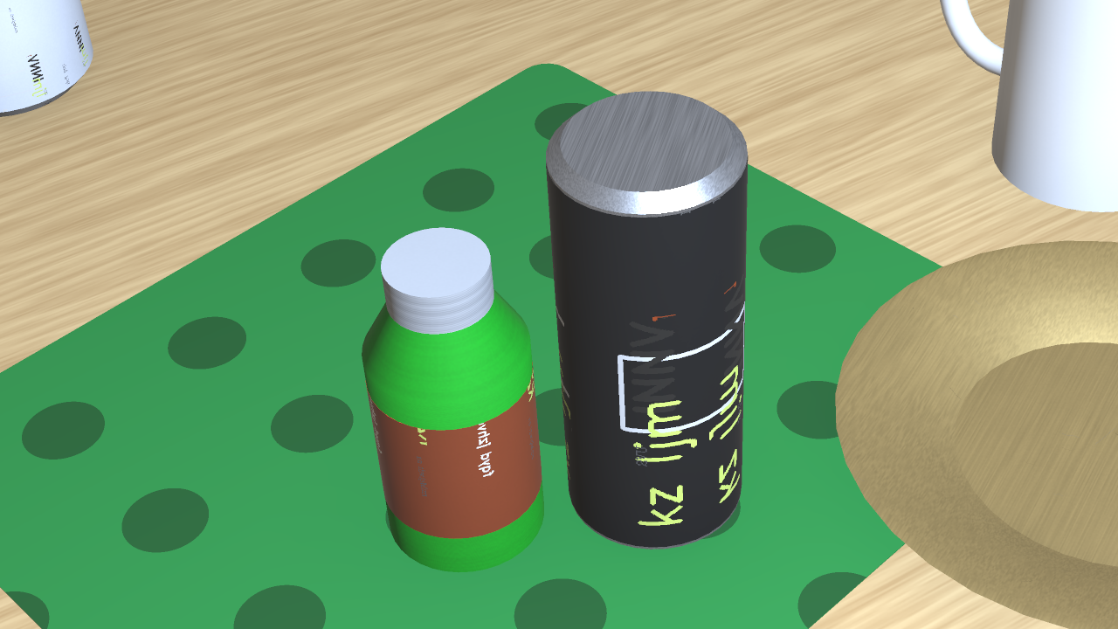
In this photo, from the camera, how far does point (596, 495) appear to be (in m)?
0.543

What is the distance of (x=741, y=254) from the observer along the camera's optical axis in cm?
49.5

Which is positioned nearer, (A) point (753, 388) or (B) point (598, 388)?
(B) point (598, 388)

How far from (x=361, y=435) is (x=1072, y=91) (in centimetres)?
27.0

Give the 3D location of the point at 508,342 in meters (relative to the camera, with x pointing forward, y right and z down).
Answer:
(0.513, -0.014, 0.008)

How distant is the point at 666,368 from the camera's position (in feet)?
1.643

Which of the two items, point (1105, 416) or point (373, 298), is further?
point (373, 298)

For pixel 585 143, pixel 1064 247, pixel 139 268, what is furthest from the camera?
pixel 139 268

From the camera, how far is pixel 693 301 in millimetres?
488

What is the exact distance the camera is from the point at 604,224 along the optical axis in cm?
47.1

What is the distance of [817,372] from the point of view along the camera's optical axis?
0.608 metres

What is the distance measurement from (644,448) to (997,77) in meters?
0.290

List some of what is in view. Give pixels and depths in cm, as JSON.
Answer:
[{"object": "can", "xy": [651, 314], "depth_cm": 48.8}]

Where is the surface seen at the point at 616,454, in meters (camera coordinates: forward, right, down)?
(0.526, 0.016, 0.040)

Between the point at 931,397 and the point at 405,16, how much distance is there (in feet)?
1.032

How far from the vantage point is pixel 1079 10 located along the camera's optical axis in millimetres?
617

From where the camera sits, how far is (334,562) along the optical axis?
0.557 metres

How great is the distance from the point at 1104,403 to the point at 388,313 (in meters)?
0.234
